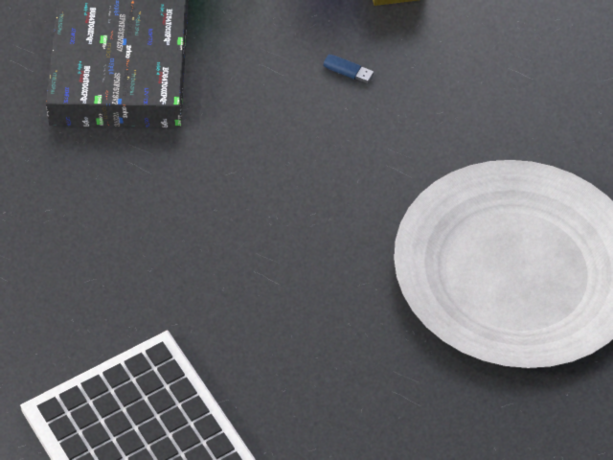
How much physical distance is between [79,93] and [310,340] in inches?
11.94

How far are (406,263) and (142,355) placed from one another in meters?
0.228

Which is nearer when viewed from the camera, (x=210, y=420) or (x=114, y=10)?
(x=210, y=420)

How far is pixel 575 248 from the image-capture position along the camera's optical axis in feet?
4.772

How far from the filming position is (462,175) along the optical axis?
1478 millimetres

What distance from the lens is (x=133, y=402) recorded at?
4.434 feet

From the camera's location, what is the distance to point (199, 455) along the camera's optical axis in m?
1.323

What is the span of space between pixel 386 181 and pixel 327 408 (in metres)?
0.227

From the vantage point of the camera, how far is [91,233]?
4.788ft

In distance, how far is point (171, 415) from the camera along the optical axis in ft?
4.405

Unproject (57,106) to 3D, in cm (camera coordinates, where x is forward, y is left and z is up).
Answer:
(150.2, 21.3, 10.5)

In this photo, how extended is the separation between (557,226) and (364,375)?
21.8 centimetres

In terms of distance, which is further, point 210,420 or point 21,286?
point 21,286

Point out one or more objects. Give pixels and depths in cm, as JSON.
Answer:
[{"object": "plug", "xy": [348, 68], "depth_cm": 155.6}]

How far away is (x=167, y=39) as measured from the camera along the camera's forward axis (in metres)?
1.542

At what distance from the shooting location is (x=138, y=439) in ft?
4.365

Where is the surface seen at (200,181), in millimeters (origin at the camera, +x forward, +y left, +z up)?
(1492, 90, 41)

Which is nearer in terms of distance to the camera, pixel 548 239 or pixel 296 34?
pixel 548 239
